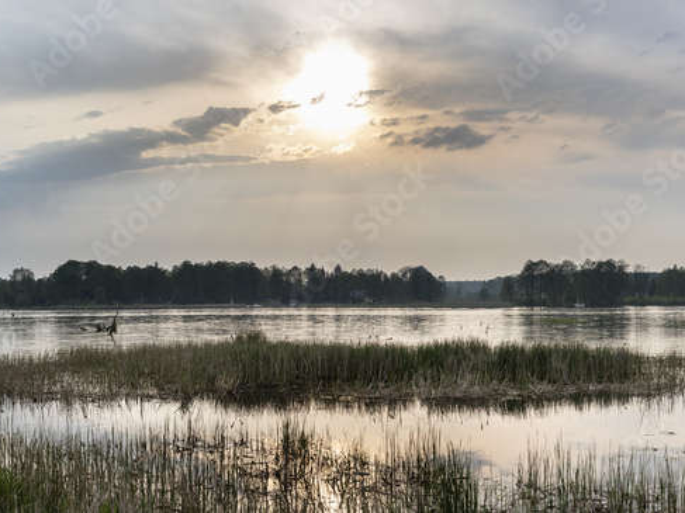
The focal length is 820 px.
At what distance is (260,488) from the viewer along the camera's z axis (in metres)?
12.9

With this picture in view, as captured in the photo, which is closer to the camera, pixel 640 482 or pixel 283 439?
pixel 640 482

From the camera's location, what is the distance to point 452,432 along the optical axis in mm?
20099

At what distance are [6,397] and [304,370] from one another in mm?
10189

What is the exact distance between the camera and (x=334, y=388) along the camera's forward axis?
28002mm

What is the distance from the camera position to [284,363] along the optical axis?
2913 cm

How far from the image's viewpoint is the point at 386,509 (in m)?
11.4

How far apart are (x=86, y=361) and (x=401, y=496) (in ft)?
74.0

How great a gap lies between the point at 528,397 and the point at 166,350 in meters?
14.5

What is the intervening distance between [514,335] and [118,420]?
51417 mm

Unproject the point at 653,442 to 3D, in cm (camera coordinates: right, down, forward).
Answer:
(688, 416, 1921)

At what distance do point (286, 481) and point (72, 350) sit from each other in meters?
23.1

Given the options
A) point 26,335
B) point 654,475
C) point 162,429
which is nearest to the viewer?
point 654,475

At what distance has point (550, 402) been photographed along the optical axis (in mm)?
26359

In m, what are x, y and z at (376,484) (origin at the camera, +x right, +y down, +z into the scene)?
(0.52, 3.65, 13.26)

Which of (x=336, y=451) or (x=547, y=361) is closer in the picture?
(x=336, y=451)

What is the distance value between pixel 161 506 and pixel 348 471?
4.43 meters

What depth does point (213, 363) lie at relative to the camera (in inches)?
1135

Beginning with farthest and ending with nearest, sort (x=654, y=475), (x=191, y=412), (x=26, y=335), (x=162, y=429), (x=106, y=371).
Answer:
(x=26, y=335) > (x=106, y=371) > (x=191, y=412) > (x=162, y=429) > (x=654, y=475)

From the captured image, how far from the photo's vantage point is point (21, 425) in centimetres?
1978

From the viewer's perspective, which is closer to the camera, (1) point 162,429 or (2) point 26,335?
(1) point 162,429

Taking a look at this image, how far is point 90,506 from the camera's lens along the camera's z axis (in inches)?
394

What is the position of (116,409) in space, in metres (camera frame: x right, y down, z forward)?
(-6.52, 4.42, 23.05)
